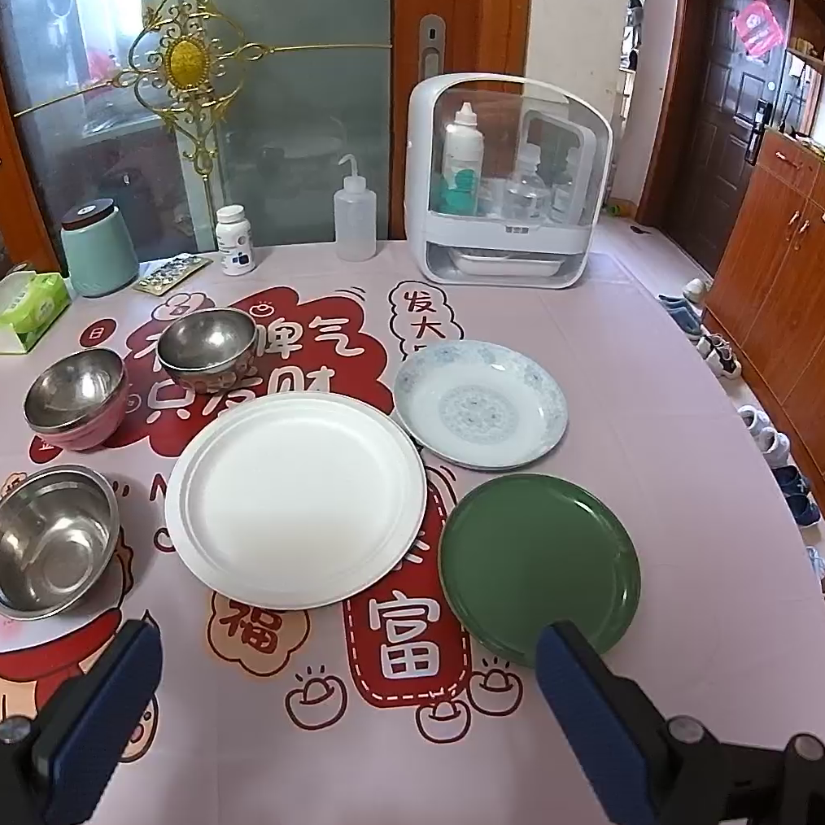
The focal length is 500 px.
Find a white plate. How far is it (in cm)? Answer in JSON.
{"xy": [299, 495], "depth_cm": 44.6}
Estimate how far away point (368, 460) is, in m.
0.463
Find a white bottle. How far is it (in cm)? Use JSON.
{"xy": [353, 202], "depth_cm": 61.7}
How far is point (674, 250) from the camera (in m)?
2.338
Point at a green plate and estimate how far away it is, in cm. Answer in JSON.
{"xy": [534, 551], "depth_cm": 39.4}
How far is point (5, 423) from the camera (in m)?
0.518
